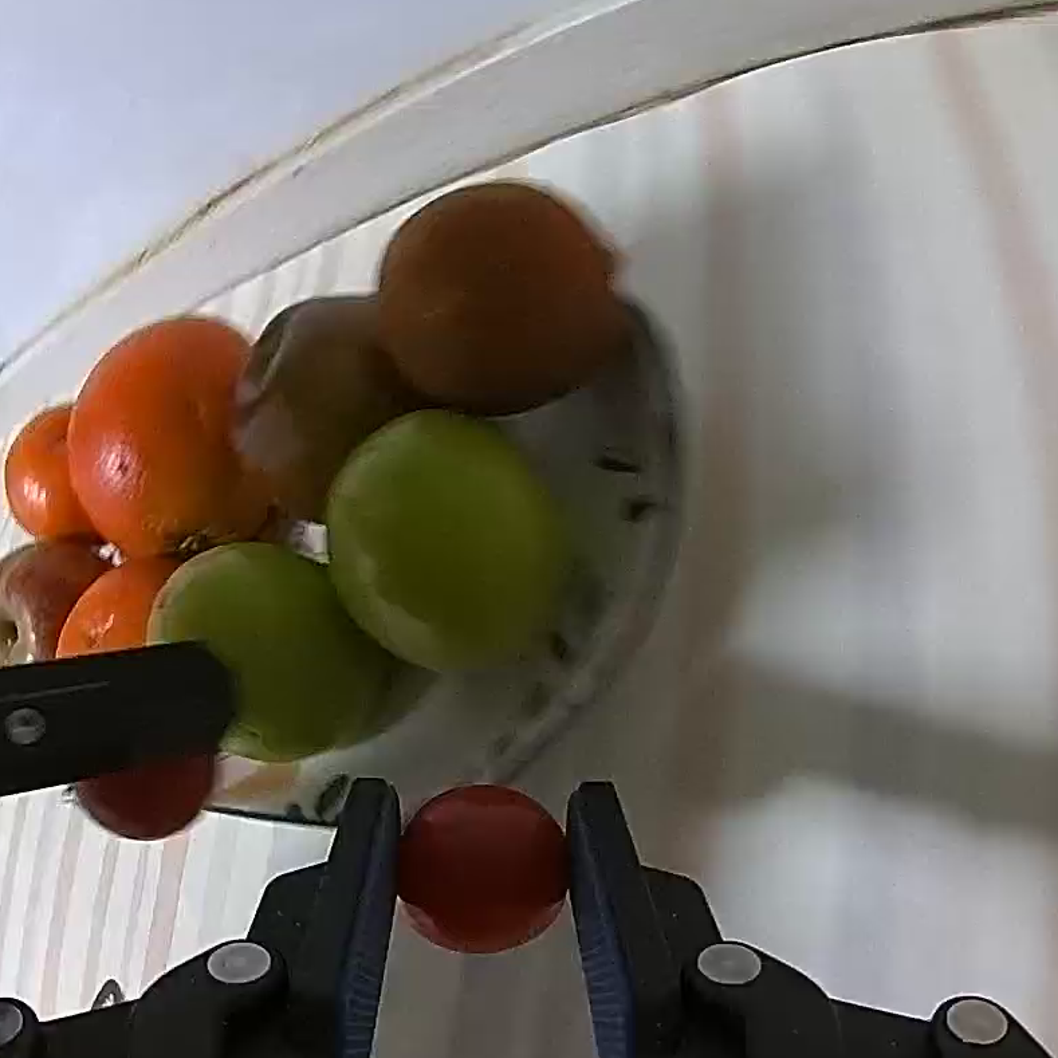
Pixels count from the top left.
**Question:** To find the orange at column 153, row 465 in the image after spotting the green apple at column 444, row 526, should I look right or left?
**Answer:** left

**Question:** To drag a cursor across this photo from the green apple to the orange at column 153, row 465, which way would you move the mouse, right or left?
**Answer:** left

